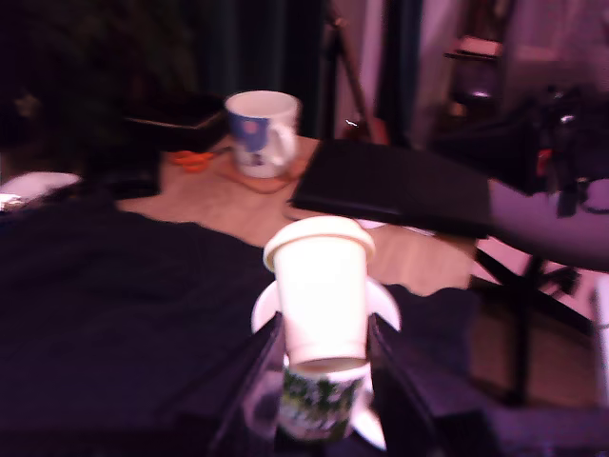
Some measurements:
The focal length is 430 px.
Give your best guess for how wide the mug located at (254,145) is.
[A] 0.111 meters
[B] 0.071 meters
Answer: [B] 0.071 meters
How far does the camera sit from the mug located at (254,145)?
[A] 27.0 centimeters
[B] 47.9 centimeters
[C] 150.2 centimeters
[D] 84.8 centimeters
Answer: [B] 47.9 centimeters
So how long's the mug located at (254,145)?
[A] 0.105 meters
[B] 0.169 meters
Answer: [A] 0.105 meters
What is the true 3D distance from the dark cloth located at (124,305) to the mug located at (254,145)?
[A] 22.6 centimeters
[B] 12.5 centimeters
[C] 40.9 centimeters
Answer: [A] 22.6 centimeters
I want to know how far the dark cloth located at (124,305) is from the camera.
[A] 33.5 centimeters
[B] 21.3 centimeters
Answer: [A] 33.5 centimeters
